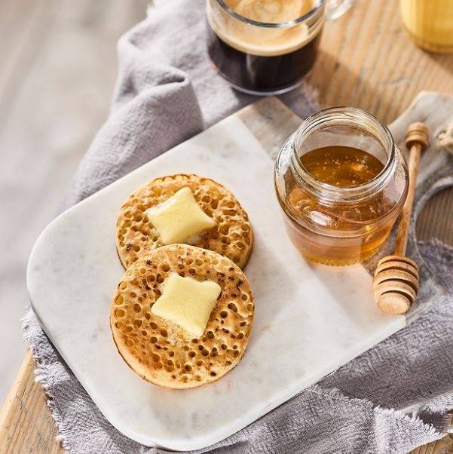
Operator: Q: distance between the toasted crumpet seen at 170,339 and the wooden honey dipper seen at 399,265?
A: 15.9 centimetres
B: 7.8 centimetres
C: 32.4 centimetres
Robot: A: 15.9 centimetres
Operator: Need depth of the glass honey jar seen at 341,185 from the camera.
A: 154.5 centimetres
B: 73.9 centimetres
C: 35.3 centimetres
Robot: B: 73.9 centimetres
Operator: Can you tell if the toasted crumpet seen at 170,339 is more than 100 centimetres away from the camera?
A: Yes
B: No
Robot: B: No
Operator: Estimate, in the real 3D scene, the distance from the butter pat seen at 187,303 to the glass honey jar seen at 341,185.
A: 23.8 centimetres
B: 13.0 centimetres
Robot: B: 13.0 centimetres
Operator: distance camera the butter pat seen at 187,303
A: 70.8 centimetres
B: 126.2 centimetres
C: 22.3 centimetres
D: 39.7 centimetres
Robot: A: 70.8 centimetres
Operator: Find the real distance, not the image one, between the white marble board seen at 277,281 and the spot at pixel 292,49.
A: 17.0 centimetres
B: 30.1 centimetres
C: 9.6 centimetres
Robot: A: 17.0 centimetres
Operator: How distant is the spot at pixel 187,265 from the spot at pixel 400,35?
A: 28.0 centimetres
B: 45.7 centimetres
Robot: A: 28.0 centimetres
